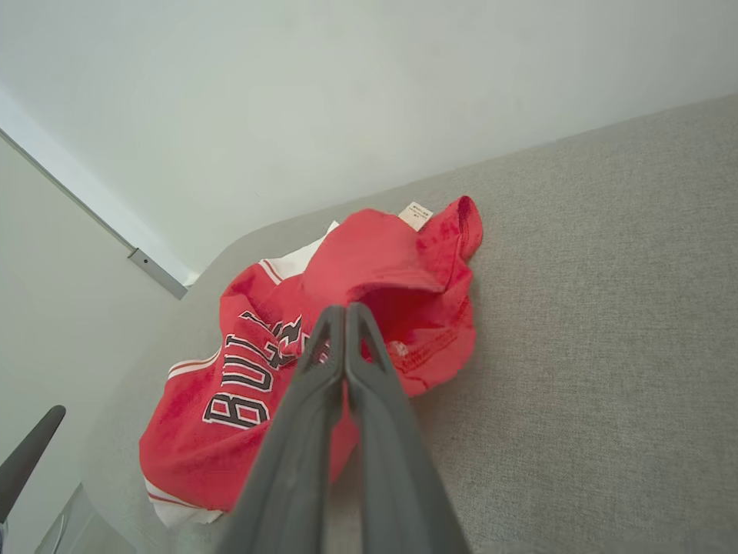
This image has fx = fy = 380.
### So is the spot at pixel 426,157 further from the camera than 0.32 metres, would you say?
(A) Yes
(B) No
A

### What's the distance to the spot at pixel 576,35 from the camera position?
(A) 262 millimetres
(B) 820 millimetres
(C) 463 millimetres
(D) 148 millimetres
C

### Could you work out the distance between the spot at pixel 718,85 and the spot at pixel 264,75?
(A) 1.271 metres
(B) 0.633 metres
B

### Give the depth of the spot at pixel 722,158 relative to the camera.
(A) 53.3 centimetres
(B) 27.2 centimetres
B

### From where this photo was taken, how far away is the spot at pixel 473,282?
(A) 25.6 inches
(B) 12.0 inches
B

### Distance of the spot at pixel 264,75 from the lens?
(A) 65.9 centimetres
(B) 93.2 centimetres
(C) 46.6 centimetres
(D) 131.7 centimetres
A

